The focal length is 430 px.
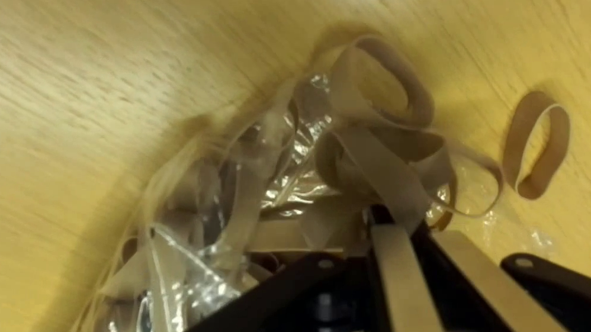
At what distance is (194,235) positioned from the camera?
166 mm

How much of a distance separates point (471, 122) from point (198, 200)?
4.90 inches

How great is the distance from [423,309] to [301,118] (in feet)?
0.321

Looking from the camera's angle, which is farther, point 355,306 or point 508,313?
point 355,306

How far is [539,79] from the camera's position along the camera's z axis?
0.184 m

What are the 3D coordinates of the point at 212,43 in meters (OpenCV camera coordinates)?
(-0.031, -0.046, 0.165)

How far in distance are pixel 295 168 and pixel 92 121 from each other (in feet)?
0.276

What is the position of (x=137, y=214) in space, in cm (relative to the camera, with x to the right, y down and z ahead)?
(-7.0, 2.1, 19.5)

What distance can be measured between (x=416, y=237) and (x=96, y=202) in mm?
144

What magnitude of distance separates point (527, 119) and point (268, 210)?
0.122 meters

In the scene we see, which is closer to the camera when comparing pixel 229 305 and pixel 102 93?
pixel 229 305

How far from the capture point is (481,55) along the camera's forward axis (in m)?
0.176

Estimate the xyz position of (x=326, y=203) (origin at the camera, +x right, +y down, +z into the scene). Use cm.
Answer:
(1.2, 1.5, 17.1)

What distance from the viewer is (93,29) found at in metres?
0.159

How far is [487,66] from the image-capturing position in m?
0.179

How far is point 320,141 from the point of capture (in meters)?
0.169

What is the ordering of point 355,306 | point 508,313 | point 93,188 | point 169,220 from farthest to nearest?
point 93,188, point 169,220, point 355,306, point 508,313

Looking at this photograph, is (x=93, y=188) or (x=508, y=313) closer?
(x=508, y=313)

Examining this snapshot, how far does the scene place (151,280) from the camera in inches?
6.59

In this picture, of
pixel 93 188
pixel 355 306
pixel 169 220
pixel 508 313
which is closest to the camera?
pixel 508 313

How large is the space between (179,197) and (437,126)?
0.116 m

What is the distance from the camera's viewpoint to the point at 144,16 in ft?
0.516

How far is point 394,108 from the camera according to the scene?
18.4cm
